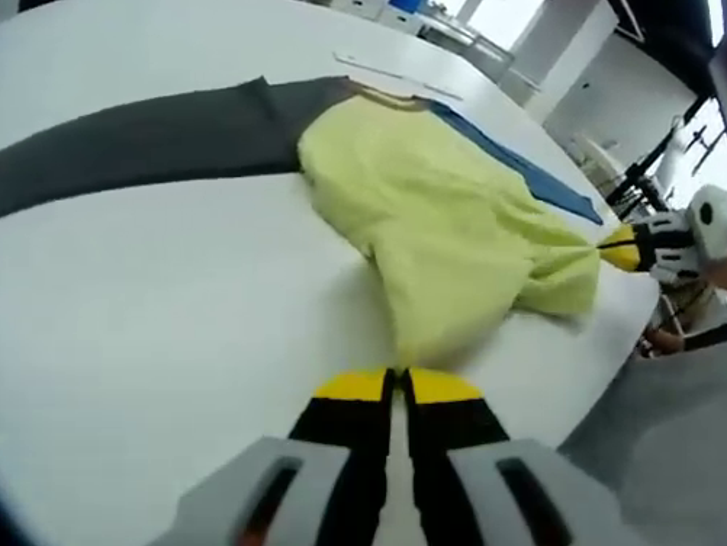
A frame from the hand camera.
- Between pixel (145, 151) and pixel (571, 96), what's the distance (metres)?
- 5.734 m.
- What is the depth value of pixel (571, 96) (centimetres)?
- 361.5 cm.
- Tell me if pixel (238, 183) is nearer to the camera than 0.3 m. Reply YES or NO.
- YES.
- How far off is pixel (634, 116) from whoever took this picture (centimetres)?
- 276.8 cm.
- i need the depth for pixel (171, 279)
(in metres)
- 0.145 m.
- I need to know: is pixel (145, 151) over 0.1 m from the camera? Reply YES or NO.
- YES.
